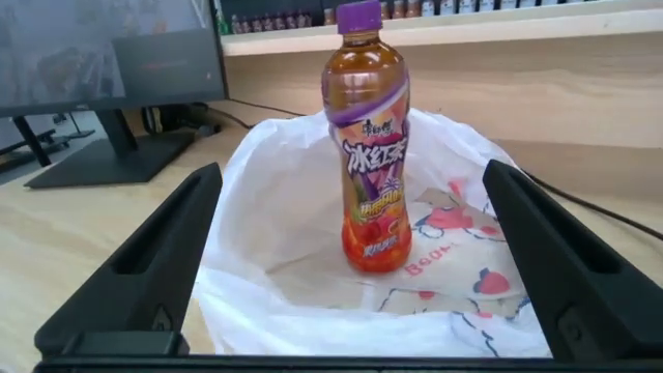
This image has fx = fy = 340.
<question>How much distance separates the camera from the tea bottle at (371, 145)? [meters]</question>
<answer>0.240 meters</answer>
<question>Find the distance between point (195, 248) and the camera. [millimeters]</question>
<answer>98 millimeters</answer>
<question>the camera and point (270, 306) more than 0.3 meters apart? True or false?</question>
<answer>False</answer>
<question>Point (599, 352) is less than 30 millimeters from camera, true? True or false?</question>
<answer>False</answer>
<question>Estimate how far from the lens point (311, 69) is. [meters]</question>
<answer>0.580 meters</answer>
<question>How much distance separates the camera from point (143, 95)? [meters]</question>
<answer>0.530 meters</answer>
